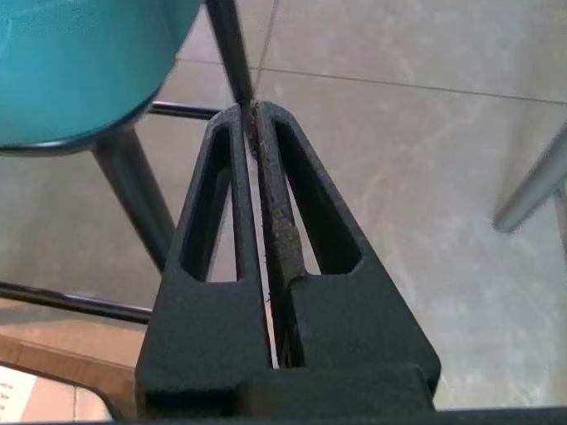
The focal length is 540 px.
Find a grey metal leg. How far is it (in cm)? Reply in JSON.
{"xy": [117, 151], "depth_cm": 41.8}
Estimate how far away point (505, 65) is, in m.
1.024
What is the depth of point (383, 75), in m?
1.042
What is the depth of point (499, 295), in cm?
78.2
